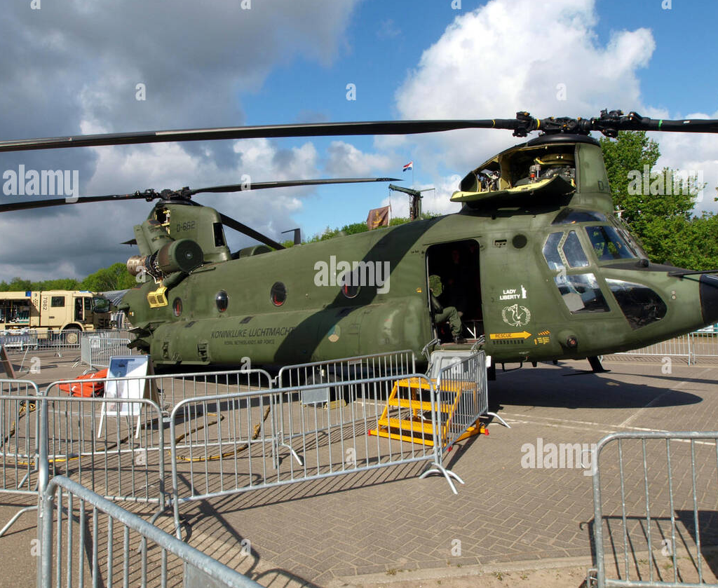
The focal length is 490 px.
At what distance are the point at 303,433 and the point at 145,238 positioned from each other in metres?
11.6

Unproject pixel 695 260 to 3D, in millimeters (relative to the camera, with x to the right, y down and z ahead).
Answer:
(23517, -2319, 34999)

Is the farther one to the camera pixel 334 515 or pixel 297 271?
pixel 297 271

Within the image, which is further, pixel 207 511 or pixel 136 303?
pixel 136 303

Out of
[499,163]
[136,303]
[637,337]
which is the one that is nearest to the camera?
[637,337]

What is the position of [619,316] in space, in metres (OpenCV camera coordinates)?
(4.29, 0.38, 8.19)

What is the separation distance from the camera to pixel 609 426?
338 inches

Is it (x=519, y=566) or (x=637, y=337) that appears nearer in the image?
(x=519, y=566)

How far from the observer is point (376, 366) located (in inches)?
383

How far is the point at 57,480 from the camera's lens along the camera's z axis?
2.95 metres

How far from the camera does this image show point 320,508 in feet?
17.8

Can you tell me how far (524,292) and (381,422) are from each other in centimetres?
342

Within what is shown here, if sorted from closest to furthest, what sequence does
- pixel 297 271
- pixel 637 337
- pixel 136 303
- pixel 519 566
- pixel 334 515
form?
pixel 519 566 → pixel 334 515 → pixel 637 337 → pixel 297 271 → pixel 136 303

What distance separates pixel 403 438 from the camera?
7993 mm

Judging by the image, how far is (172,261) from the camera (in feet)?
45.6

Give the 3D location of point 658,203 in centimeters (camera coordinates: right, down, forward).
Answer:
(2103, -633, 3527)

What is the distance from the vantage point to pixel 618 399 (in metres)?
11.0

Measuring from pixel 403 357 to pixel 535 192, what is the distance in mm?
3891

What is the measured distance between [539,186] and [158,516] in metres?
7.69

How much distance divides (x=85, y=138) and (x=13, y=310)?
133ft

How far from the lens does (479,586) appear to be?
379cm

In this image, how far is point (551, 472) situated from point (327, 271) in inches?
256

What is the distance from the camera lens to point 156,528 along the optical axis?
2164mm
